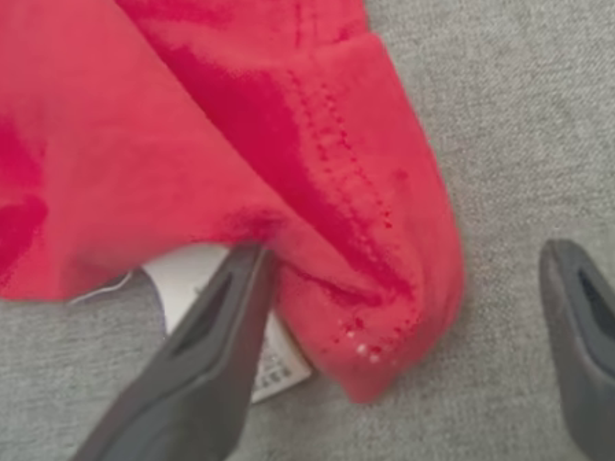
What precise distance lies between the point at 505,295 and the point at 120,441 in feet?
0.219

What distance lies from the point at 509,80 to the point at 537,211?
0.034m

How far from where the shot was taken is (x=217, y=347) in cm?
9.2

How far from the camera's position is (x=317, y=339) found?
11.5cm

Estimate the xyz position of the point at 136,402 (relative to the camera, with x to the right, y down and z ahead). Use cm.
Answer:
(-2.0, 2.1, 8.4)

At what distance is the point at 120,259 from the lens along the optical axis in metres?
0.131

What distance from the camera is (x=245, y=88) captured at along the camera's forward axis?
0.141 m

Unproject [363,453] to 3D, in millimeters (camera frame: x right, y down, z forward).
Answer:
(9, 37, 110)

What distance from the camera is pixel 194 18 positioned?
0.553 feet

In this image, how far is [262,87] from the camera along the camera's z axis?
138mm

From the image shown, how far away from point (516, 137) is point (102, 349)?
91 mm

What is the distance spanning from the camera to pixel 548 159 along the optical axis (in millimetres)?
125

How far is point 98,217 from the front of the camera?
0.415 feet

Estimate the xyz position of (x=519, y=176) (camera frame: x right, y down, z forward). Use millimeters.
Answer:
(41, -11, 126)

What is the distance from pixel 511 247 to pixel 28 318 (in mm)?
99

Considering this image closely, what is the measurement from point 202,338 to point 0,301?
0.250 ft

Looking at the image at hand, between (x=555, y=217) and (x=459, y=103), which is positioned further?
(x=459, y=103)

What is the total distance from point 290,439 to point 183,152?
0.053m

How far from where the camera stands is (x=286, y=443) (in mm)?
115
